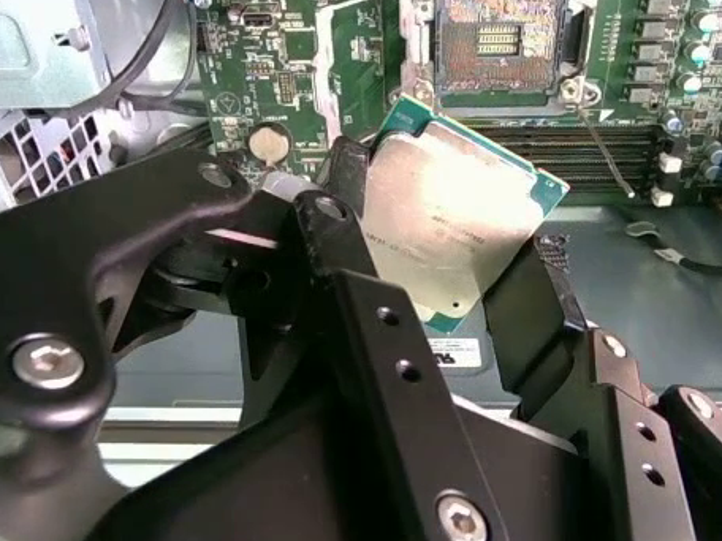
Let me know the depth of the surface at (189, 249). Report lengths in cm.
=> 10.2 centimeters from the camera.
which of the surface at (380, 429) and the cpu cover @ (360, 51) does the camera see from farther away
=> The cpu cover @ (360, 51) is deeper.
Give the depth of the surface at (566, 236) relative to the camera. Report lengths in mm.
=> The camera is 324 millimeters from the surface at (566, 236).
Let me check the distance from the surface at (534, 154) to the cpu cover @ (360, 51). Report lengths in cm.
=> About 10.1 centimeters apart.
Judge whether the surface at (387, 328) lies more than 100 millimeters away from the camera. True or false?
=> False.
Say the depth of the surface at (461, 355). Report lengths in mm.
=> 254 millimeters, roughly.
